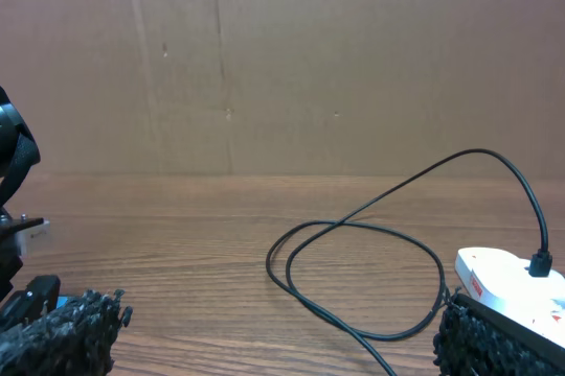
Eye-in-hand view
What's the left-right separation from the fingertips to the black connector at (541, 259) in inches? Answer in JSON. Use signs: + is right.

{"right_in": 9.1}

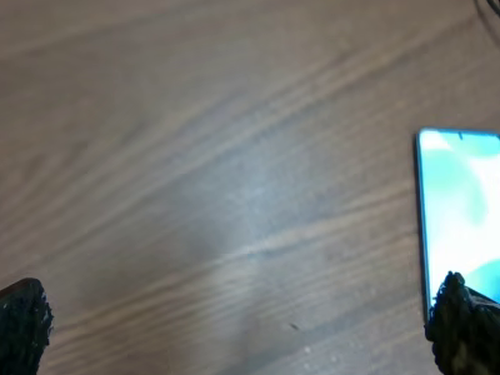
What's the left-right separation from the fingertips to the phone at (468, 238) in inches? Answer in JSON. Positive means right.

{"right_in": 6.7}

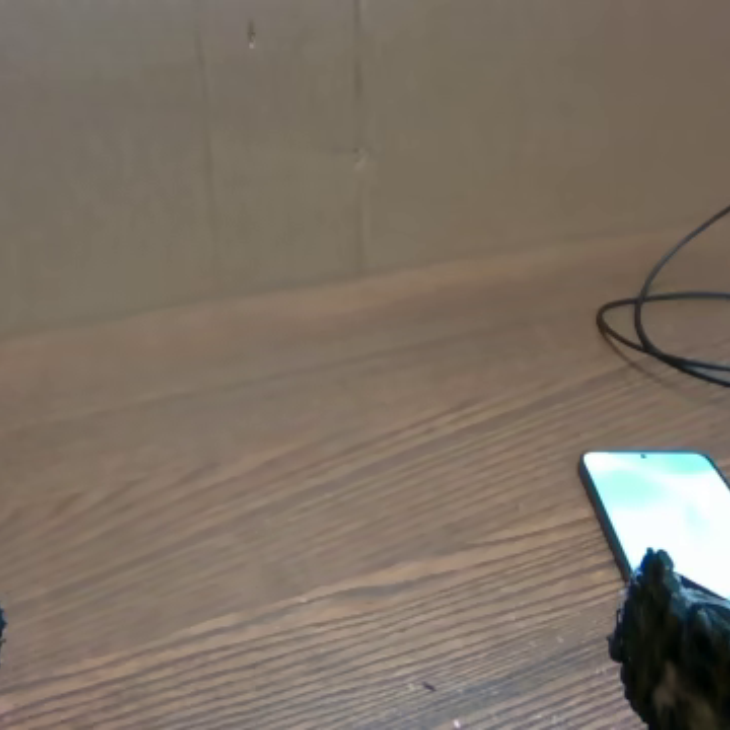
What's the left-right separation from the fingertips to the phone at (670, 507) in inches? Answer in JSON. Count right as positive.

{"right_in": 7.3}

